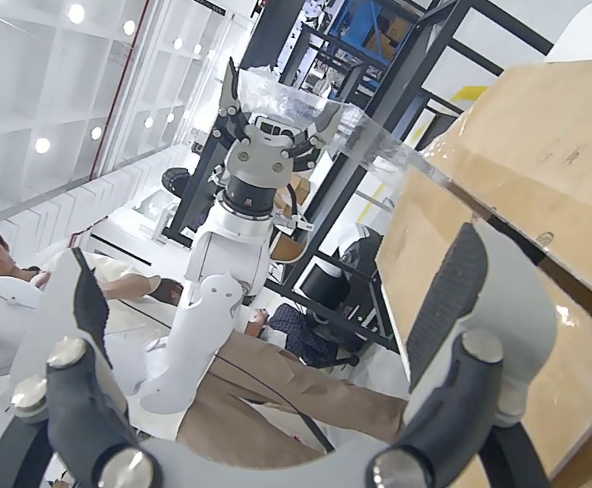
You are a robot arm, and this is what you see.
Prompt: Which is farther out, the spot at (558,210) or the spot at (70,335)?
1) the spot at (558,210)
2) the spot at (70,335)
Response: 1

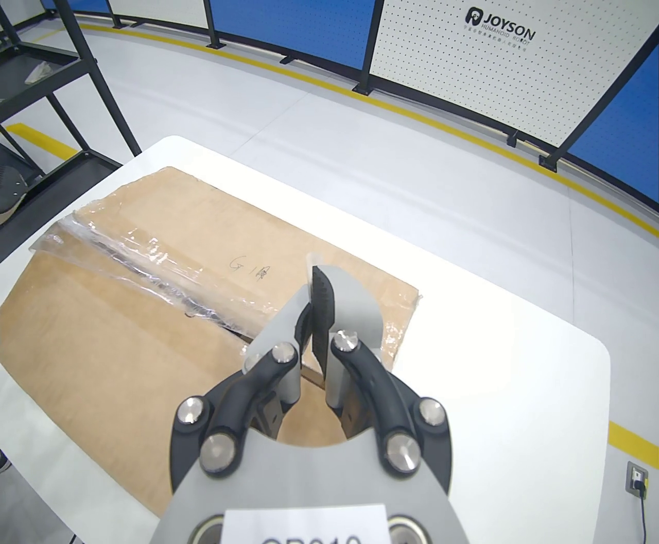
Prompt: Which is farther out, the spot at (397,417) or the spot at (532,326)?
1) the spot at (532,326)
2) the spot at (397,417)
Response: 1

